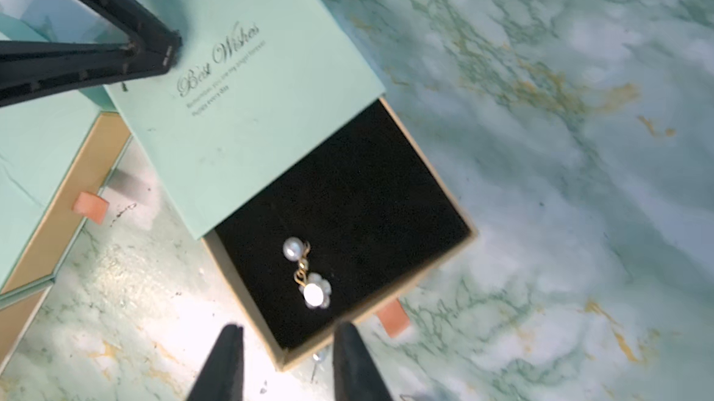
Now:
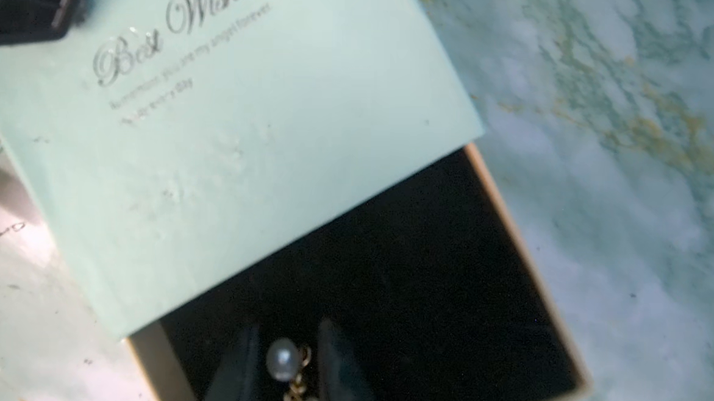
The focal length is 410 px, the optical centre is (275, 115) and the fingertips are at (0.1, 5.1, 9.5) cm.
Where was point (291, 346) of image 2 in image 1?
[298, 241]
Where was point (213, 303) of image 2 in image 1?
[248, 219]
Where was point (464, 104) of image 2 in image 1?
[371, 77]
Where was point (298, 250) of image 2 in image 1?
[295, 177]
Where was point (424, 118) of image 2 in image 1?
[350, 88]
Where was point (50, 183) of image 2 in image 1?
[158, 152]
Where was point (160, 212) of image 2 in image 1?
[216, 160]
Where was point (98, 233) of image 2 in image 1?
[183, 177]
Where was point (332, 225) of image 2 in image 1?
[311, 157]
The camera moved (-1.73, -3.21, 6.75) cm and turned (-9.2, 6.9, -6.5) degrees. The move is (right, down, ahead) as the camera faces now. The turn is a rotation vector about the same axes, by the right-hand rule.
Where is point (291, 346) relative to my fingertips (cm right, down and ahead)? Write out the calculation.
Same point in image 1: (298, 241)
Lens distortion: small
Corrected for the turn = (298, 241) rotated by (9.2, -6.9, 6.5) degrees = (238, 171)
Shift in y = 171 - 346 = -175 px
Pixels from centre = 171 - 115 = 56 px
Depth = (focal length * move down - pixels from centre * move ahead) / shift = (410 * (-3.21) - 56 * 6.75) / (-175) = (-1316.1 - 378) / (-175) = -1694.1 / (-175) = 9.7 cm
Right of the camera ≈ 0.4 cm
Down from the camera ≈ 5.1 cm
Offset = (right, down, depth) - fingertips = (0.4, 5.1, 9.7) - (0.1, 5.1, 9.5) = (0.3, 0.0, 0.2) cm
Between the fingers? yes
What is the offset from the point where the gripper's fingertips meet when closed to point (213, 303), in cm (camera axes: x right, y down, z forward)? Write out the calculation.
Same point in image 1: (248, 219)
Lens distortion: small
Corrected for the turn = (248, 219) rotated by (9.2, -6.9, 6.5) degrees = (191, 146)
Shift in y = 146 - 303 = -157 px
Pixels from centre = 146 - 115 = 31 px
Depth = (focal length * move down - pixels from centre * move ahead) / shift = (410 * (-3.21) - 31 * 6.75) / (-157) = (-1316.1 - 209.25) / (-157) = -1525.35 / (-157) = 9.7 cm
Right of the camera ≈ -1.5 cm
Down from the camera ≈ 4.2 cm
Offset = (right, down, depth) - fingertips = (-1.5, 4.2, 9.7) - (0.1, 5.1, 9.5) = (-1.6, -0.9, 0.2) cm
Between the fingers? maybe
